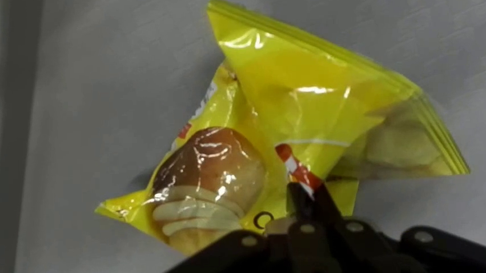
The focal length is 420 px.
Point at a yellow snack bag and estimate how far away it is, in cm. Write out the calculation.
Position in the image: (348, 119)
Opposite edges: (298, 180), (353, 53)
Span in the image = √((353 − 298)² + (180 − 53)²) = 138 px
Actual span ≈ 4.8 cm
Distance = focal length × actual span / span in the image = 420 × 4.8 / 138 = 14.6 cm
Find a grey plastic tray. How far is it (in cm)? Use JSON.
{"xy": [102, 55], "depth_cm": 20.1}
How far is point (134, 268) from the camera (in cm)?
27.5
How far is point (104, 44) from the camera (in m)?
0.198
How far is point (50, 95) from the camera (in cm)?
21.2
